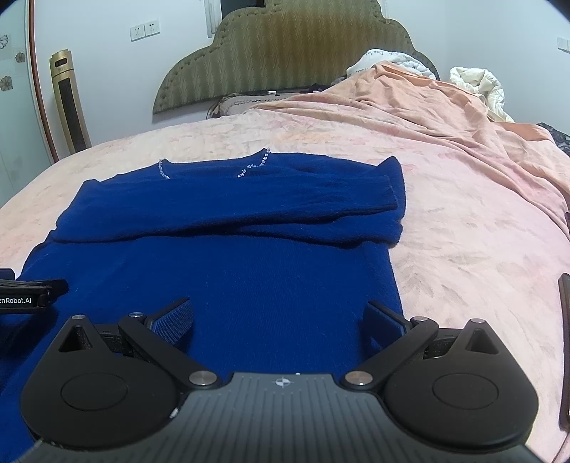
In this picture, how far from the camera is the olive-green padded headboard @ (285, 61)?
Answer:
1.314 metres
nearer the camera? the royal-blue knit sweater @ (228, 271) or the surface at (389, 60)
Answer:
the royal-blue knit sweater @ (228, 271)
Ranking the surface at (70, 279) and the surface at (199, 31) by distance from the camera, which comes out farther?
Answer:
the surface at (199, 31)
Please report the distance between the lens and the surface at (205, 61).
Answer:
1.190 metres
Between the surface at (199, 31) and the olive-green padded headboard @ (285, 61), what's the distance?
Answer:
0.544 metres
